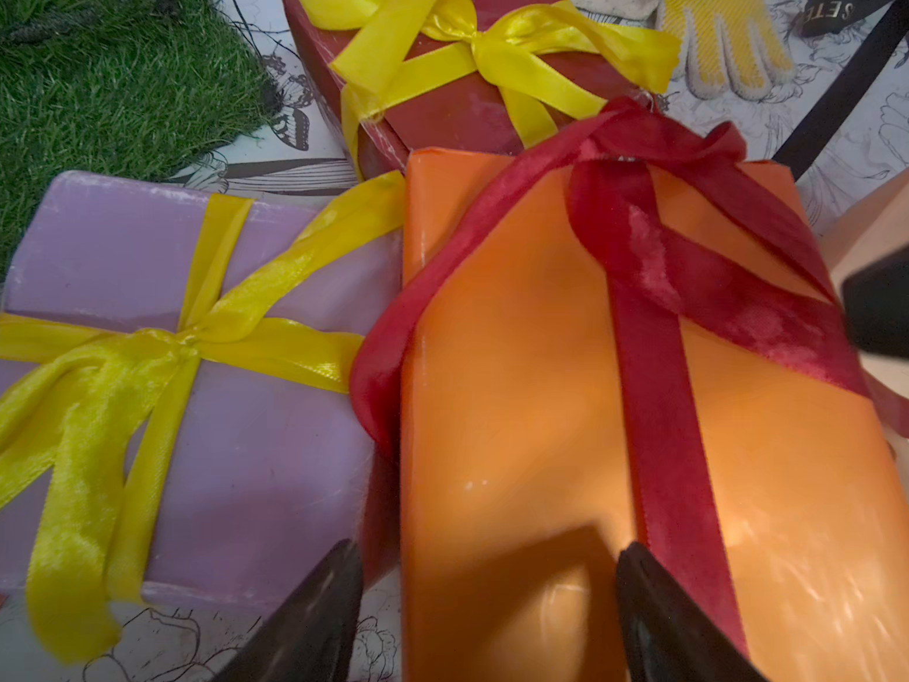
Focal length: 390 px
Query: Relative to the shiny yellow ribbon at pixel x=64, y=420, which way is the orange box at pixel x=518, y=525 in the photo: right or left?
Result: right
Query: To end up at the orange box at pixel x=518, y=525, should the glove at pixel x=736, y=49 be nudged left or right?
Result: left
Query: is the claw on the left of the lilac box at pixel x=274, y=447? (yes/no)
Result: No.
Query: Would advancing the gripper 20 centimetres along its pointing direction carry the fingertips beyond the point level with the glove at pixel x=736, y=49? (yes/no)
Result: No.
